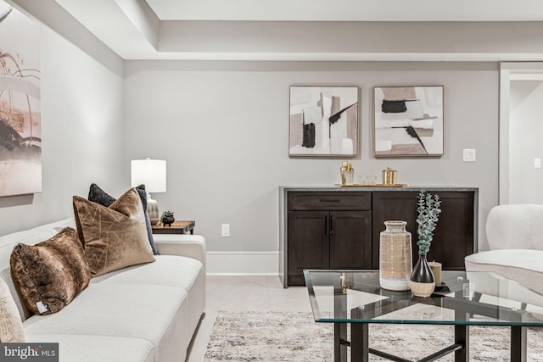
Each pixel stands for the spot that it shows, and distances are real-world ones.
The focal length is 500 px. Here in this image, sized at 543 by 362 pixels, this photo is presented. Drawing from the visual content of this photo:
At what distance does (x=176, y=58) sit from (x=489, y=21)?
2.90 metres

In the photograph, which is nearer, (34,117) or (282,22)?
(34,117)

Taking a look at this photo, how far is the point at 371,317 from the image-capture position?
192cm

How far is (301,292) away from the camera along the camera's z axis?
4.11 metres

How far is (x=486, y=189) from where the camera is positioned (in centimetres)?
487

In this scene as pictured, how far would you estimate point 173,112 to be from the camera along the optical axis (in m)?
4.80

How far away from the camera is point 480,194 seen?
4871 millimetres

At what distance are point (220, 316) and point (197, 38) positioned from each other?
2.48m

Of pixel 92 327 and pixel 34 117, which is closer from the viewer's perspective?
pixel 92 327

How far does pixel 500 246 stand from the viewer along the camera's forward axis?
3.81 metres

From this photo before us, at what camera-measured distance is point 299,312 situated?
351cm

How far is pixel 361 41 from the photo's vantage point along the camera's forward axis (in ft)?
14.7

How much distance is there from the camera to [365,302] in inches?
83.3

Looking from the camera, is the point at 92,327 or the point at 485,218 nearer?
the point at 92,327

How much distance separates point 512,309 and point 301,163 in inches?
117

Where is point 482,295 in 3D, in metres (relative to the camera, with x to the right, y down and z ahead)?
(0.95, 0.52, 2.24)

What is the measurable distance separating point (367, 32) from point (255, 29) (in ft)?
3.32

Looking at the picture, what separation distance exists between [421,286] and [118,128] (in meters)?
3.35

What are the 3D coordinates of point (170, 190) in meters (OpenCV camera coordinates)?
(-0.98, 0.09, 4.82)

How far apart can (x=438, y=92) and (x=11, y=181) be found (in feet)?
12.5

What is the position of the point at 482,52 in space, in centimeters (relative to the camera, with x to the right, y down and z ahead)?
(192, -117, 451)

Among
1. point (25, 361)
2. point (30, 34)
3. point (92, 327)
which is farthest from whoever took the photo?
point (30, 34)

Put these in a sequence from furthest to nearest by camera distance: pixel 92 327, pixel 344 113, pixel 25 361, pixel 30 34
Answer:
1. pixel 344 113
2. pixel 30 34
3. pixel 92 327
4. pixel 25 361
